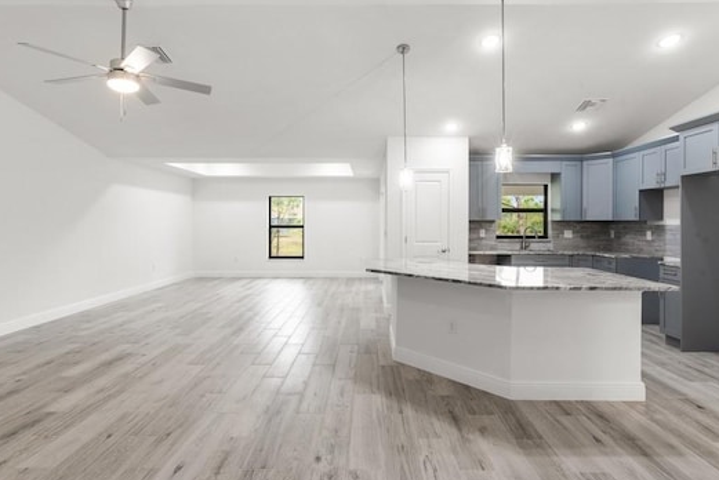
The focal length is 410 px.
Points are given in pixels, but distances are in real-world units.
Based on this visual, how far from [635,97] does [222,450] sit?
5669 mm

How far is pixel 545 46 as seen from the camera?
4.02 m

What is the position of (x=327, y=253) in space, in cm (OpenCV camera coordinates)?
(-76, 30, 989)

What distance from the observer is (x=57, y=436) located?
256 cm

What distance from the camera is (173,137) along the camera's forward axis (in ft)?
19.9

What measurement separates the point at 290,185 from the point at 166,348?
6.04 m

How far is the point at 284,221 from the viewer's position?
394 inches

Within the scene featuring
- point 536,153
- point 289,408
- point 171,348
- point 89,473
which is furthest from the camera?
point 536,153

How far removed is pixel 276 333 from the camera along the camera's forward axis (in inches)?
194

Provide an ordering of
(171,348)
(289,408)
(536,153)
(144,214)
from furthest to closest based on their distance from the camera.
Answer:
(144,214) → (536,153) → (171,348) → (289,408)

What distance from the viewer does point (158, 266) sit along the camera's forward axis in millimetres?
8398

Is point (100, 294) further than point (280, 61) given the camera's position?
Yes

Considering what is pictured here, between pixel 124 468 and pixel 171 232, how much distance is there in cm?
740

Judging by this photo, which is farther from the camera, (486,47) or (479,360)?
(486,47)

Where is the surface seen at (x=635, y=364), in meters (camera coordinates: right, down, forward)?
(2.04, 0.92, 3.06)

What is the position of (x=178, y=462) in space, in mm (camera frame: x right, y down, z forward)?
(-978, 1202, 2276)

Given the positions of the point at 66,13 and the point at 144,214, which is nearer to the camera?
the point at 66,13

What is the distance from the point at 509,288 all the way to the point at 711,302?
116 inches

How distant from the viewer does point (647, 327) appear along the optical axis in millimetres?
5258

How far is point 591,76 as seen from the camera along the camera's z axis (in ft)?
14.9

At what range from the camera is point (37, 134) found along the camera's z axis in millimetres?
5223

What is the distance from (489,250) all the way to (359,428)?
15.2 feet

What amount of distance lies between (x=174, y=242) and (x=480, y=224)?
21.4 ft
